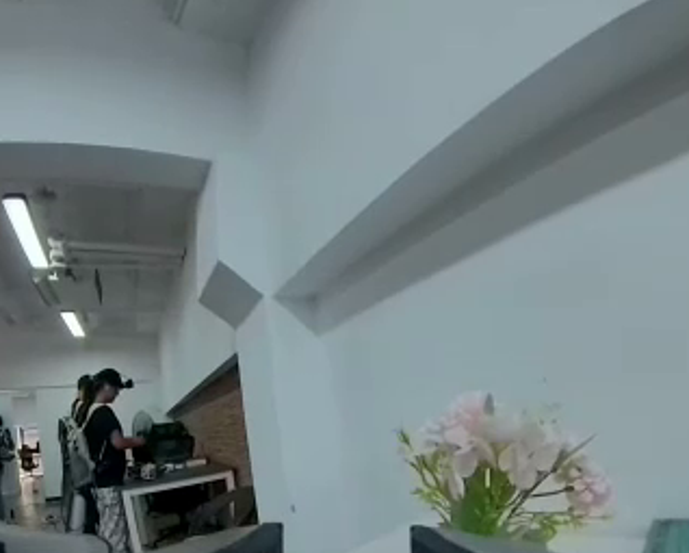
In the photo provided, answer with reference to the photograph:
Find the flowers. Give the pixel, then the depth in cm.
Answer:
(503, 463), 18.3 cm

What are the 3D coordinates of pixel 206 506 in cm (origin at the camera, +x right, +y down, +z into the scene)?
(-81.6, 127.7, 148.0)

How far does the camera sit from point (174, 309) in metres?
3.637

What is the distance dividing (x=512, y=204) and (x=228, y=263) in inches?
34.77

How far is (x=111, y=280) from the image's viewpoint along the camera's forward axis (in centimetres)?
360.9

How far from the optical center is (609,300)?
451 millimetres

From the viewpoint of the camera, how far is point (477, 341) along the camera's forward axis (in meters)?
0.642

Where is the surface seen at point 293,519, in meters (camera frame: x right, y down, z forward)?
(-0.166, 0.754, 0.834)

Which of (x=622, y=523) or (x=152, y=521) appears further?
(x=152, y=521)

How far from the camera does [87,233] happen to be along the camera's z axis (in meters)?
2.949

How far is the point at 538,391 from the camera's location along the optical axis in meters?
0.519

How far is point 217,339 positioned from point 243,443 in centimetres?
69.1

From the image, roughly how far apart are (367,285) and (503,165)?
48.2 cm

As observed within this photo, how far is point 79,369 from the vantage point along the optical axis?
4530mm

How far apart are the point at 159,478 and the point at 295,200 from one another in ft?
6.577

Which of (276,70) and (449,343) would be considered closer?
(449,343)

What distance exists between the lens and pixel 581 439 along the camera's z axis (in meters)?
0.435

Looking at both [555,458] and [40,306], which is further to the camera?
[40,306]
